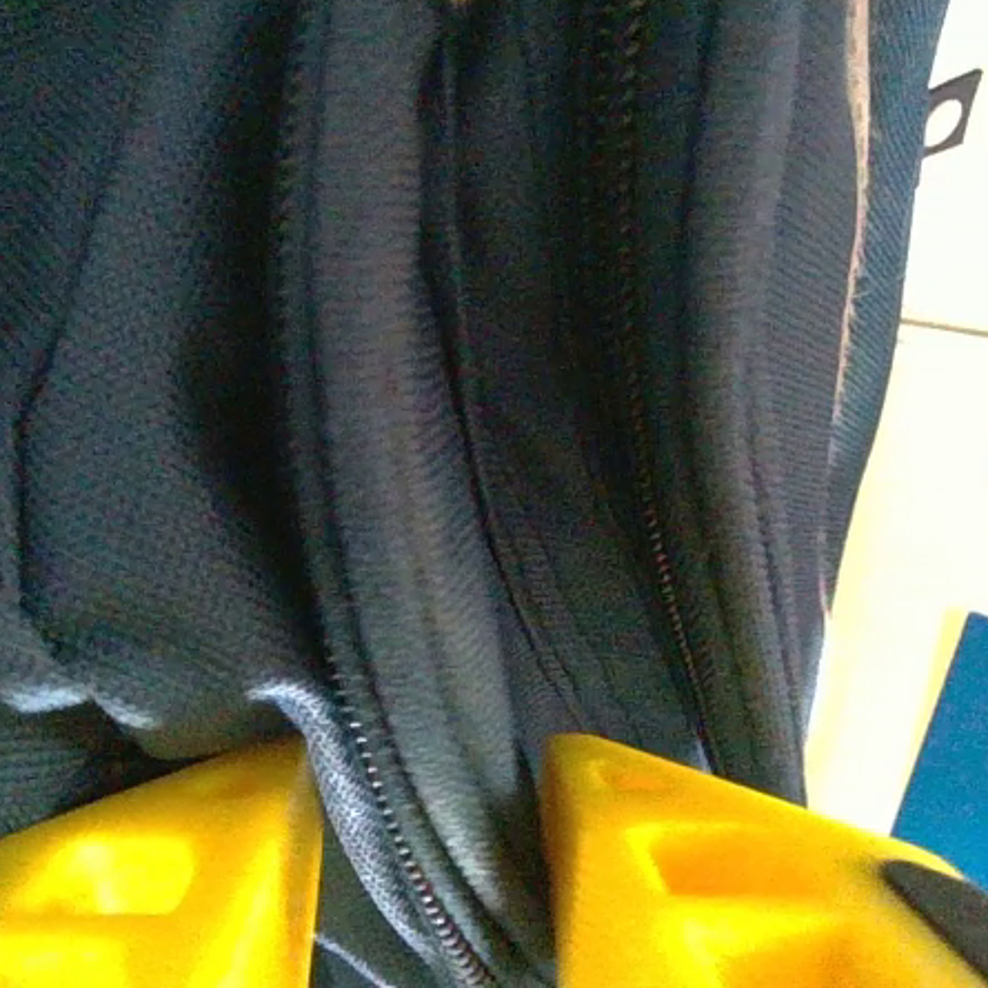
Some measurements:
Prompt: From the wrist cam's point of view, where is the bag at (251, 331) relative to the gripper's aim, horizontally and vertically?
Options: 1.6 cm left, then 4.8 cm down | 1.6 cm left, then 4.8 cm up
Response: 1.6 cm left, then 4.8 cm up

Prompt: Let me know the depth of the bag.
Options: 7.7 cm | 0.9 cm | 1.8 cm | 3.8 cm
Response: 7.7 cm

